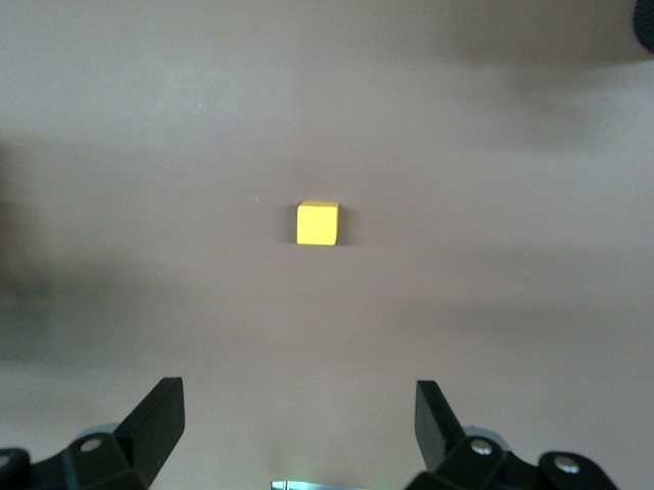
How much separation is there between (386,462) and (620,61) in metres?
0.655

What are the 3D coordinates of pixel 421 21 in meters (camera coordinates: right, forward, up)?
(0.114, 0.487, 0.279)

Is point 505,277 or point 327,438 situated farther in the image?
point 327,438

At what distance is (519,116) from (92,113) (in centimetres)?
57.5

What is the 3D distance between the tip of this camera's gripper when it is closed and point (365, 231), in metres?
0.402

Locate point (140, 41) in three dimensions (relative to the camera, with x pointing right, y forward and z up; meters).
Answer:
(-0.250, 0.518, 0.272)

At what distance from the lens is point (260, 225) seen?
562mm

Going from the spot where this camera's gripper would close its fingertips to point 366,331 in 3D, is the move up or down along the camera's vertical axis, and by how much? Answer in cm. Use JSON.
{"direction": "down", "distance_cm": 6.6}

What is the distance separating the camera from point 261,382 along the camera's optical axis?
62.1 centimetres

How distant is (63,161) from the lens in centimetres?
56.4

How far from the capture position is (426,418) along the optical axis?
13.3cm

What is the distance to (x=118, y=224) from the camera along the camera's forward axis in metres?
0.579

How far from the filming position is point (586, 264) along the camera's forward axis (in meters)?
0.539

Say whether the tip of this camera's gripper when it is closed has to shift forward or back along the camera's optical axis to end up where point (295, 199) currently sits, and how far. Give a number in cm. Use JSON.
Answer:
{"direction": "forward", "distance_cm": 38.6}

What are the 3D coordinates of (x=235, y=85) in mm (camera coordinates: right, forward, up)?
(-124, 521, 214)

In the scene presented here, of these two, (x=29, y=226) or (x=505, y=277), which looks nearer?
(x=505, y=277)

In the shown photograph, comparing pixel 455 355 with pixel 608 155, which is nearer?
pixel 608 155

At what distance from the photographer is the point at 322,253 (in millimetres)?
565

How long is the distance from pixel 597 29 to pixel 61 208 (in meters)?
0.757

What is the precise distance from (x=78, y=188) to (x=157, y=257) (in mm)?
151

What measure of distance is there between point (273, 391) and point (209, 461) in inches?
7.21

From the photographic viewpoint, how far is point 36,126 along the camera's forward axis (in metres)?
0.555

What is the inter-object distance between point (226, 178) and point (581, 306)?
53.1 cm

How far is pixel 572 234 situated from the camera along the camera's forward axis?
531mm

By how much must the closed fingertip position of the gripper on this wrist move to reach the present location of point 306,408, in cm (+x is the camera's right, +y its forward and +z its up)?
(-2.7, 46.2, -19.8)
